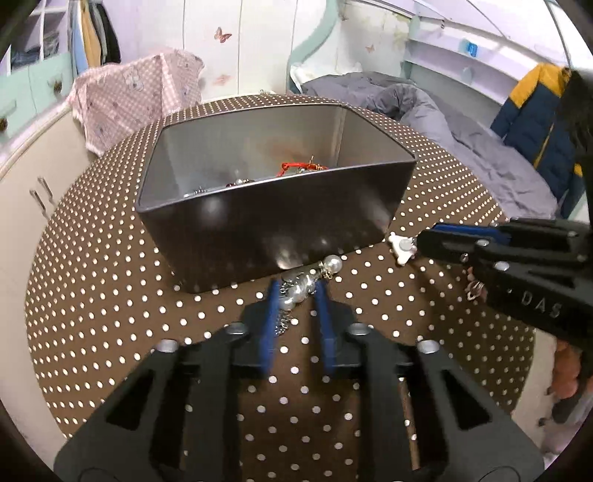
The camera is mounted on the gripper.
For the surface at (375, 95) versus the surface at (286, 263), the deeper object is the surface at (375, 95).
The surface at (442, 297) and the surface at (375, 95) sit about 125.8cm from each other.
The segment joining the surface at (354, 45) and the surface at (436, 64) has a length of 70.7cm.
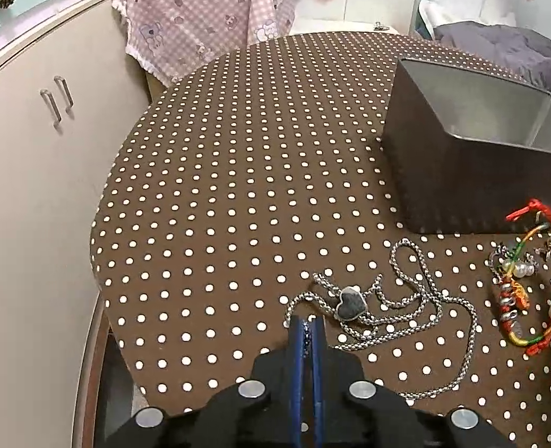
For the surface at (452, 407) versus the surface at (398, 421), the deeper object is the surface at (452, 407).
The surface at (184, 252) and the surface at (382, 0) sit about 180.1cm from each other.
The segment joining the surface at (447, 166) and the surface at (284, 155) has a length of 11.3cm.
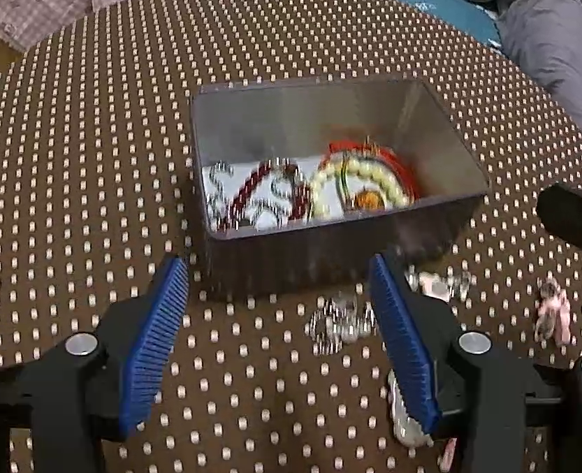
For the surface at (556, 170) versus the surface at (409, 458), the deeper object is the surface at (556, 170).
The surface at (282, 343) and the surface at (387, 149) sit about 15.3cm from each other.
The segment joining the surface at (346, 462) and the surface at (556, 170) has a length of 28.6cm.
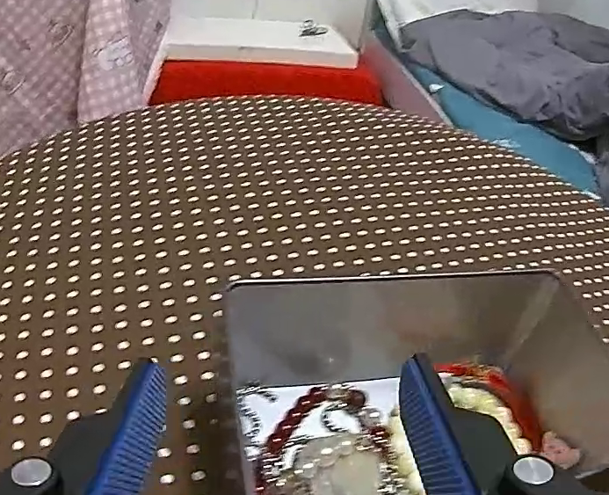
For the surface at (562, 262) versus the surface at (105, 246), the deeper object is the surface at (562, 262).
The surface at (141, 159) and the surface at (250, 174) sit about 7.4cm from each other.
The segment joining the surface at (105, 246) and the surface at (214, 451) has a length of 13.3cm.
